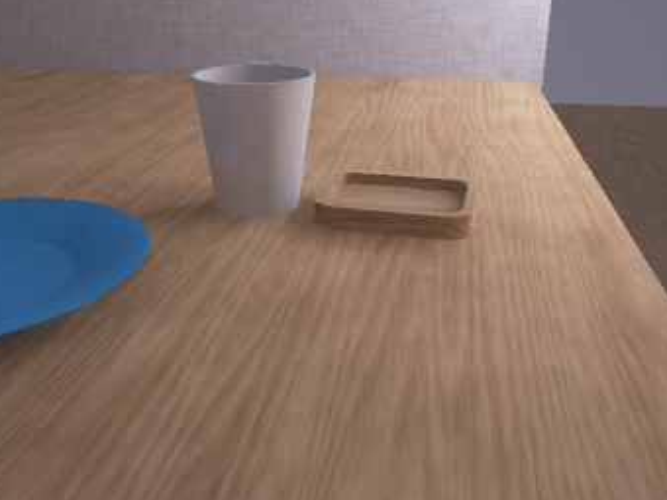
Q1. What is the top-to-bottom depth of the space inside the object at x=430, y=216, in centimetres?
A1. 1 centimetre

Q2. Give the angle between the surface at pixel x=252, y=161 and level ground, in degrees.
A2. 82 degrees

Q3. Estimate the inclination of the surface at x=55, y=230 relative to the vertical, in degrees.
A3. 70 degrees

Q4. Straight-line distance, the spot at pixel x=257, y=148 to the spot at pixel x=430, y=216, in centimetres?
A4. 12 centimetres

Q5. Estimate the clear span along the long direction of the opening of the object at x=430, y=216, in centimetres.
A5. 9 centimetres

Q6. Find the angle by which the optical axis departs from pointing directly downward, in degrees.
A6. 67 degrees

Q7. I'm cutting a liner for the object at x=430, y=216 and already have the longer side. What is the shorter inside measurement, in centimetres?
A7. 7 centimetres

